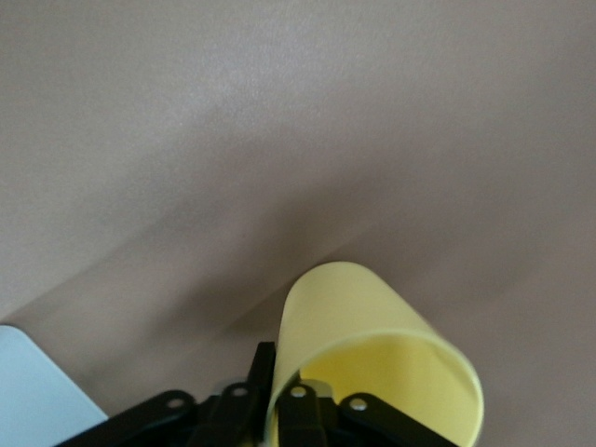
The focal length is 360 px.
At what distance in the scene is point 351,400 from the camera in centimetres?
11.1

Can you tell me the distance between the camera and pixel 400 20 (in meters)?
0.169

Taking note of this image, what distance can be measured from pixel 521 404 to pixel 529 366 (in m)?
0.028

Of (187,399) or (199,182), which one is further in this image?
(199,182)

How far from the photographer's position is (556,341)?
22.2cm

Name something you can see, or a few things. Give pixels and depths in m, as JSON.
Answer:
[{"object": "cup", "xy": [372, 359], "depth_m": 0.198}]

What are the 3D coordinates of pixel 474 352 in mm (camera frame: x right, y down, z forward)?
(105, 76, 217)

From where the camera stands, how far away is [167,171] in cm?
17.4

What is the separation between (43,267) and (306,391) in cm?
14.7

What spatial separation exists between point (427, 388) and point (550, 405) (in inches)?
5.23

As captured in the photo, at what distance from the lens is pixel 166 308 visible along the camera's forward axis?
0.623 feet

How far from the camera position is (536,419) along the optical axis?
0.768 ft

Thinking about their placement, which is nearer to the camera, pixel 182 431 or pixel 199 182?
pixel 182 431

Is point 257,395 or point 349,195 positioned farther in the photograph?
point 349,195

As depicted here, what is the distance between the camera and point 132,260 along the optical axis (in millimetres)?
182

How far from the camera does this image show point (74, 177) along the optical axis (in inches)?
6.68

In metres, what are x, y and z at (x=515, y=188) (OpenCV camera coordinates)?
(0.117, -0.021, 0.195)

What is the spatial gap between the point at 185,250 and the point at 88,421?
0.346ft
